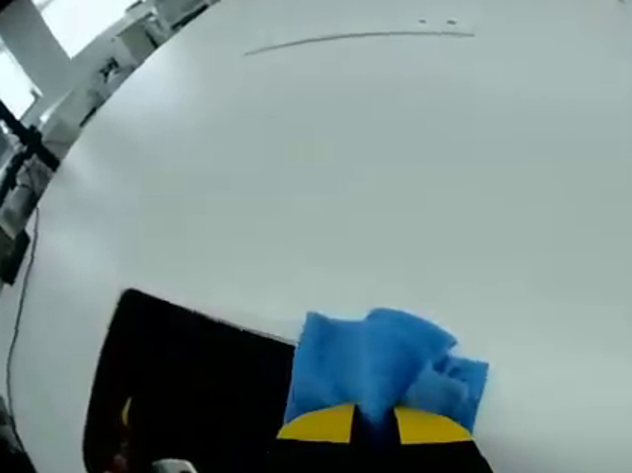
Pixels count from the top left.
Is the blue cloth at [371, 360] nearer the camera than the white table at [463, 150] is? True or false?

True

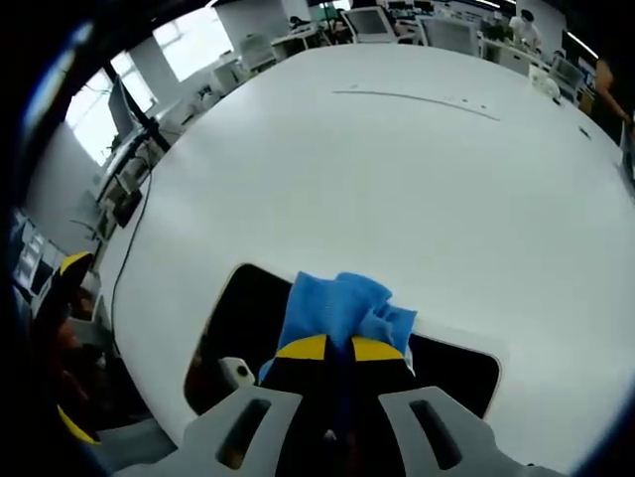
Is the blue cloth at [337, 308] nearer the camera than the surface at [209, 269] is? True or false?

True

